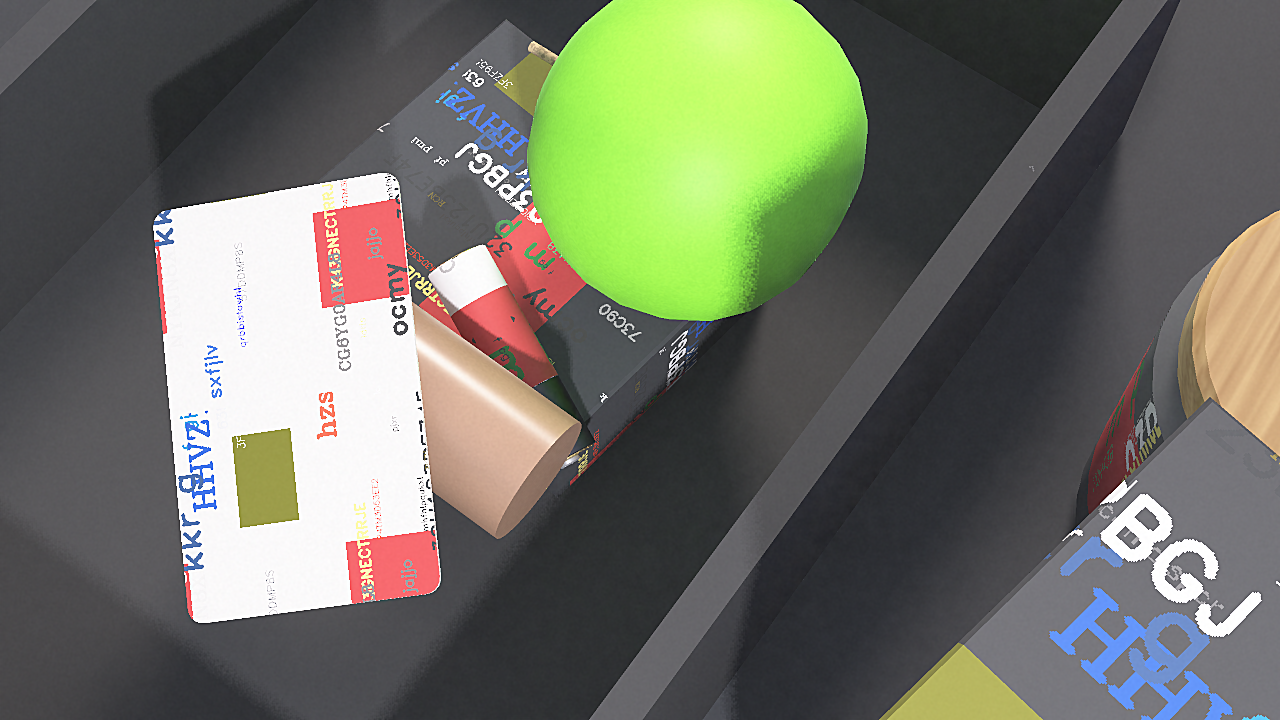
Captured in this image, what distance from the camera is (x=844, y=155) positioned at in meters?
0.437

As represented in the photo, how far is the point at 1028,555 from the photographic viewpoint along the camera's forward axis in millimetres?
493

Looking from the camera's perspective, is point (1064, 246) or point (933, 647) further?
point (1064, 246)

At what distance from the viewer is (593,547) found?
487 millimetres

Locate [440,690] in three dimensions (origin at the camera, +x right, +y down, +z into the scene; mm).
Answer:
(-45, 74, 471)

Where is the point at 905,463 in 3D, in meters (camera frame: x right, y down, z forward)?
(0.063, 0.025, 0.502)

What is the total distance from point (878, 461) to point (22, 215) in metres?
0.206

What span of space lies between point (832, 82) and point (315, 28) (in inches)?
6.77

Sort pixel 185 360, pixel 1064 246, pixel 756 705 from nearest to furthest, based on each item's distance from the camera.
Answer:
pixel 185 360 → pixel 756 705 → pixel 1064 246

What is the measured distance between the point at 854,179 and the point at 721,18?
0.153ft

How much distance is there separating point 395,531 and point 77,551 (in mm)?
103

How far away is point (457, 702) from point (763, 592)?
7.7 centimetres

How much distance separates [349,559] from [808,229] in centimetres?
11.6

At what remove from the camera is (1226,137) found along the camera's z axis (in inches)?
21.48

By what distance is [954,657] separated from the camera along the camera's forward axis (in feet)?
0.902

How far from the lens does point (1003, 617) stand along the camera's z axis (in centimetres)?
27.8

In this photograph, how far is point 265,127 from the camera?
53.5 cm

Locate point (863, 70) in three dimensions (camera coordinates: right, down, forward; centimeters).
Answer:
(5.8, -7.5, 54.8)

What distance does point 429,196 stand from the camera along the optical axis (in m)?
0.493

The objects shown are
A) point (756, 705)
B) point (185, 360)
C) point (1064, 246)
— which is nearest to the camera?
point (185, 360)

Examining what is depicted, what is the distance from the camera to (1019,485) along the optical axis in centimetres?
50.1
